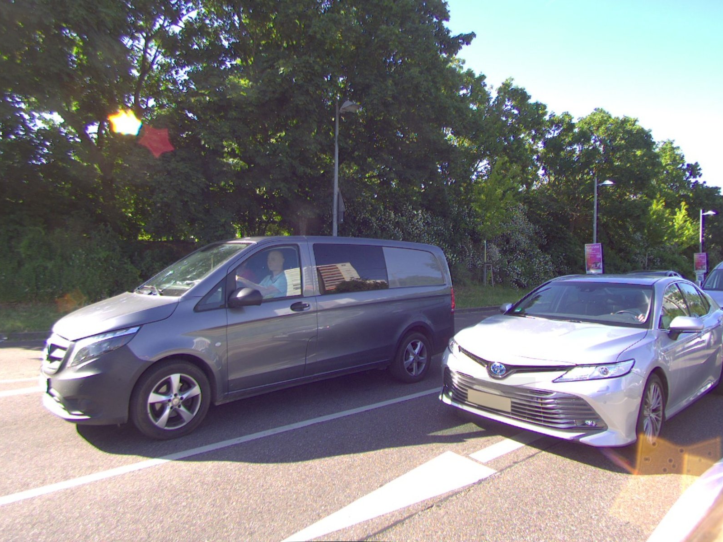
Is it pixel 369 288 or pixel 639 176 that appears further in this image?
pixel 639 176

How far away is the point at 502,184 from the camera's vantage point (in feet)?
74.2

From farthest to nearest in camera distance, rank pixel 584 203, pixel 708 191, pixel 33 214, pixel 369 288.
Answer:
1. pixel 708 191
2. pixel 584 203
3. pixel 33 214
4. pixel 369 288

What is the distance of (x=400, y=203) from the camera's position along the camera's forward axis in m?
19.1

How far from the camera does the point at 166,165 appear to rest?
37.9ft

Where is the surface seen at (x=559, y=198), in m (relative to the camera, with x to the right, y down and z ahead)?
(13.51, -4.81, 31.30)

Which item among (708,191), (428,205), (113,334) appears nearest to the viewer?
(113,334)

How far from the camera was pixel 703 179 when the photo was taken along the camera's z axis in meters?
48.3

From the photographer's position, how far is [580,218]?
3098cm

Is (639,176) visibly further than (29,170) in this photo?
Yes

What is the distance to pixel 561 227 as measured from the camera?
30.8 metres

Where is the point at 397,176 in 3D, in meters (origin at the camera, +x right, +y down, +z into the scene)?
(1.19, -3.04, 14.98)

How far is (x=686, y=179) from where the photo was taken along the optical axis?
162ft

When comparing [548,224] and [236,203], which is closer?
[236,203]

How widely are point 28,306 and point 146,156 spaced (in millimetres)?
4680

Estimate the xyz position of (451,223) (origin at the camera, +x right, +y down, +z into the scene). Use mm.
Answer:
(4946, -2517, 24881)

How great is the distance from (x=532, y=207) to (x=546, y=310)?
26613 mm

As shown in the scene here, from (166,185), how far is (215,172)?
1694 mm

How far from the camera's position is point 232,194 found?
1429 centimetres

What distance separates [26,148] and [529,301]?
15029mm

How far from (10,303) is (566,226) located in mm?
29309

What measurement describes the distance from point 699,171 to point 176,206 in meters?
56.4

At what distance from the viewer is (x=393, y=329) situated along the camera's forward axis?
225 inches
